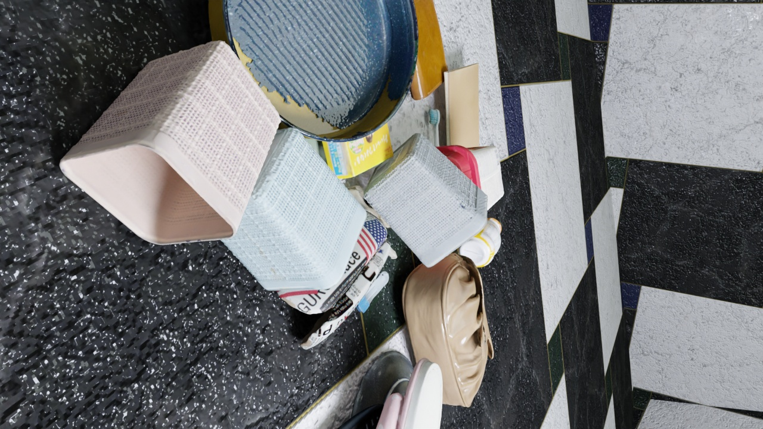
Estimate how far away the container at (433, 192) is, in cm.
62.0
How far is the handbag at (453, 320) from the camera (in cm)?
74.8
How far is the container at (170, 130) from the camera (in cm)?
37.7
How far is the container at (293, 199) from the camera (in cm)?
45.8
